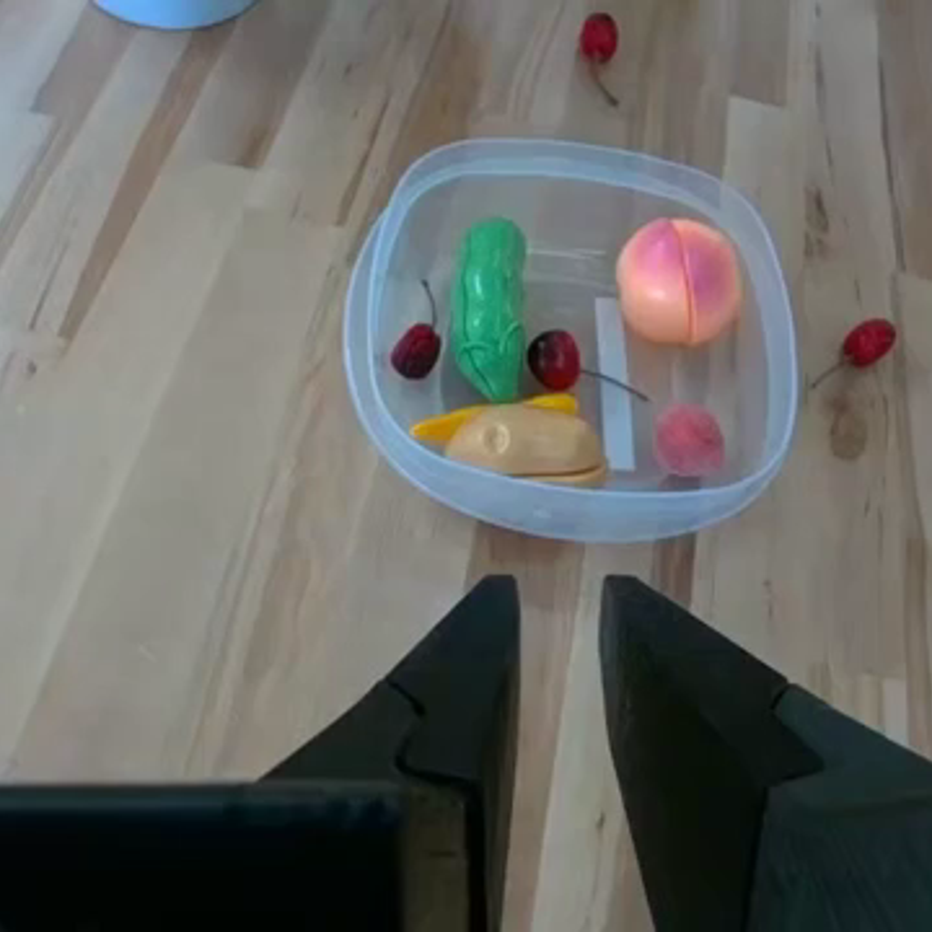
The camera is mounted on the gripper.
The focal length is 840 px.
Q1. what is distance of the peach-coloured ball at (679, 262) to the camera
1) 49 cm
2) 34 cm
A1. 2

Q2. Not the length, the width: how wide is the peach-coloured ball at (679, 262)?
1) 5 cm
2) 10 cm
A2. 1

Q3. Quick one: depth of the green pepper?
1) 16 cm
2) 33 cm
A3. 2

